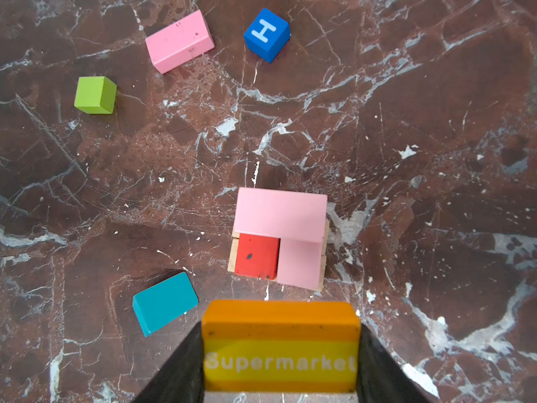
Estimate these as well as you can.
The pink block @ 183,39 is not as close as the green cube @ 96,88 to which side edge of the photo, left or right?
left
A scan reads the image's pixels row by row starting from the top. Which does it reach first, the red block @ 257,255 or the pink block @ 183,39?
the pink block
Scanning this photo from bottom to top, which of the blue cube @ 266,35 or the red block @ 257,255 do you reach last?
the blue cube
